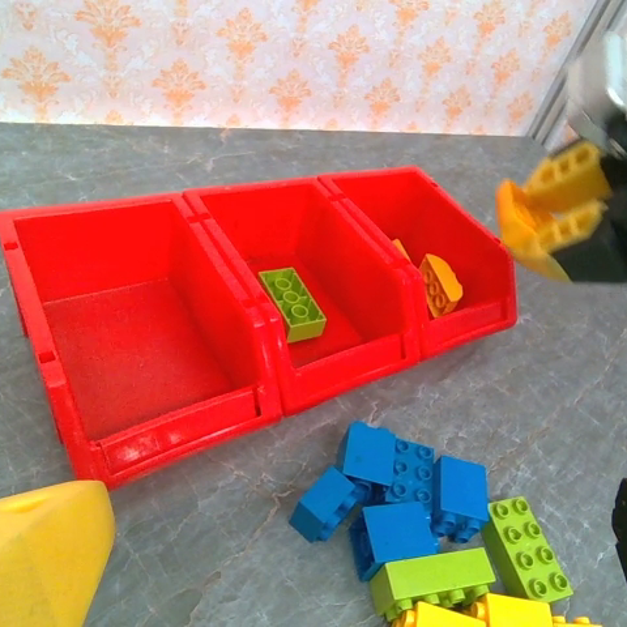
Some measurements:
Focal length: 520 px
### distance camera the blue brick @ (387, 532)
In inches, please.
The depth of the blue brick @ (387, 532) is 11.5 inches.

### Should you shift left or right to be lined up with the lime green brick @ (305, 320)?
To grasp the lime green brick @ (305, 320), the jaws have to slide left.

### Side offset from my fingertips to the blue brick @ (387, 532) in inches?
To line the gripper up with the blue brick @ (387, 532), it needs to move 0.6 inches right.

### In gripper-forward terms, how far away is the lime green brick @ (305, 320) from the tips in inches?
For the fingertips to be even with the lime green brick @ (305, 320), the arm must advance 11.4 inches.

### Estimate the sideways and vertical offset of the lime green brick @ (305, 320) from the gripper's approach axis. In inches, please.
Aligning the claw with the lime green brick @ (305, 320) in the gripper's own frame takes 1.7 inches left and 4.2 inches down.

